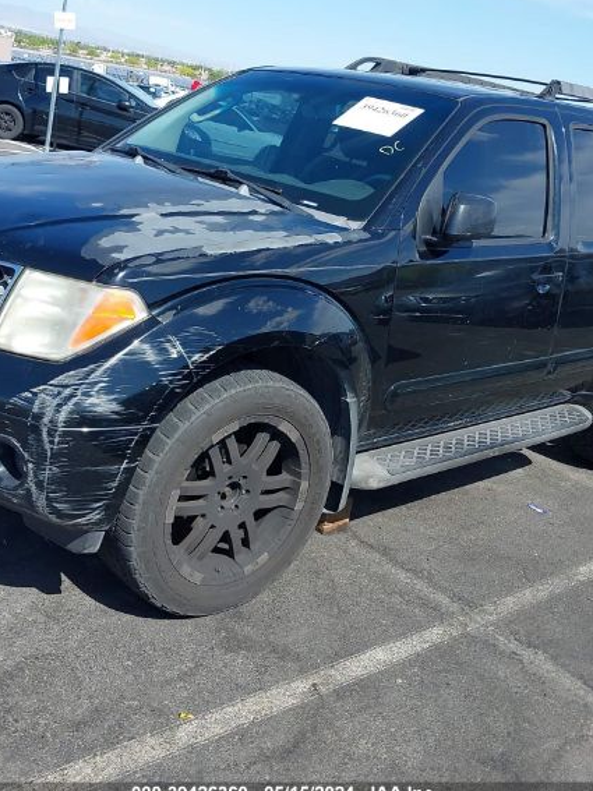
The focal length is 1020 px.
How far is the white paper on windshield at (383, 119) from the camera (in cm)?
419.1
